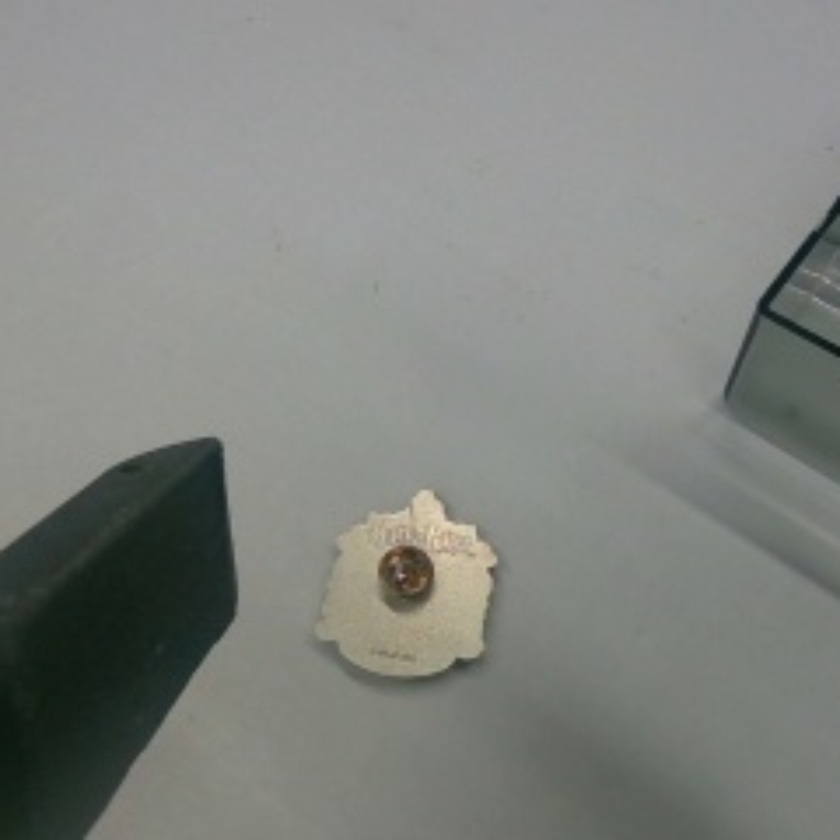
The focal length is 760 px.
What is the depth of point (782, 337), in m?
0.142
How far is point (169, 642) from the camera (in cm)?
7.8
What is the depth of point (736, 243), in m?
0.210
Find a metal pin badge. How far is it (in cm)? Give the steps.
Pixel: (411, 586)
Edge pixels: (392, 673), (433, 499)
Size in pixels = √((433 - 392)² + (673 - 499)²) = 179 px
Actual size ≈ 3.8 cm
Depth = focal length · actual size / size in pixels = 760 · 3.8 / 179 = 16.1 cm
